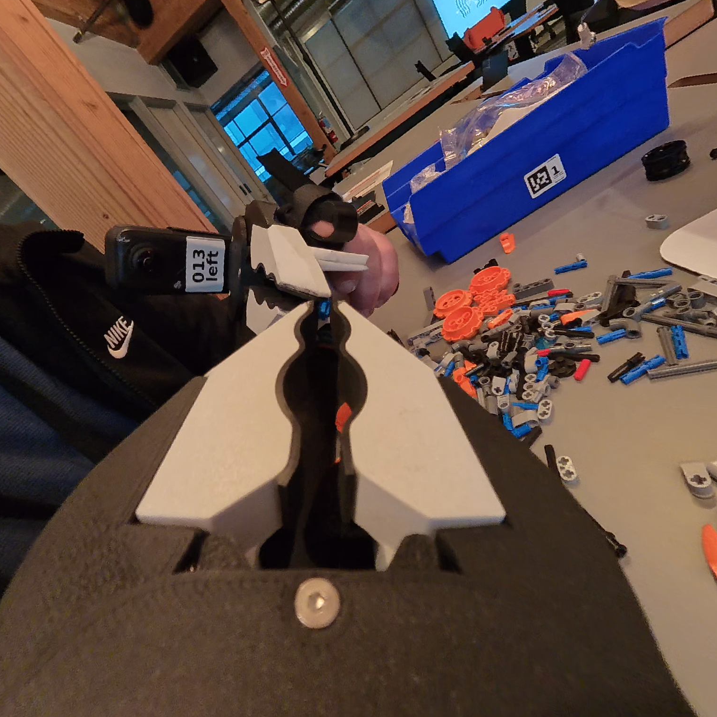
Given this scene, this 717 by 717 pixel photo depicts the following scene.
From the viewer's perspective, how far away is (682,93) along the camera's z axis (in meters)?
0.473

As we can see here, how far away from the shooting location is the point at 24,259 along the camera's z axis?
0.307m

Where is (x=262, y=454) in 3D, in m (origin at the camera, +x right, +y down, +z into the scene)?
(-0.019, 0.018, 0.074)

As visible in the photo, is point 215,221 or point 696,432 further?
point 215,221

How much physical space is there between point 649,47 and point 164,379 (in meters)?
0.572

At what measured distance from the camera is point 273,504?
0.070 metres

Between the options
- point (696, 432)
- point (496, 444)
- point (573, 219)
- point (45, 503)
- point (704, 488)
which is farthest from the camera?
point (573, 219)

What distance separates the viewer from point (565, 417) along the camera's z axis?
0.794 ft

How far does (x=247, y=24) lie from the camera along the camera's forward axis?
3.759 m

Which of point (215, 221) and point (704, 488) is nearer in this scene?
point (704, 488)

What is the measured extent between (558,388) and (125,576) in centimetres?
26.2

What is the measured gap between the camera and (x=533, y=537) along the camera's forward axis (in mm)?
66

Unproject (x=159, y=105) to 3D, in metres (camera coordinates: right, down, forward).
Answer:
(-2.266, -2.886, 3.973)

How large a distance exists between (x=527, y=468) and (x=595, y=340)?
23.5 centimetres

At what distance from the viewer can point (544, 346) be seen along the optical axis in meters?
0.291

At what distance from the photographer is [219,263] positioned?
272 mm

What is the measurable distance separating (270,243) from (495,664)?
0.178m

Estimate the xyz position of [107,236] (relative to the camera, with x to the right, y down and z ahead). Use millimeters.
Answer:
(-157, -76, 219)

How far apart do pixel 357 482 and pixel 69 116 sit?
78.8 centimetres

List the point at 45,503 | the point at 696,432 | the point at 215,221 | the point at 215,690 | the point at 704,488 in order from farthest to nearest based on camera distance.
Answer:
the point at 215,221, the point at 45,503, the point at 696,432, the point at 704,488, the point at 215,690

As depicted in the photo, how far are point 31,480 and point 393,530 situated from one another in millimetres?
290

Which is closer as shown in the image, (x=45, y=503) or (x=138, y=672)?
(x=138, y=672)

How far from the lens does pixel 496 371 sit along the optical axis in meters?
0.294
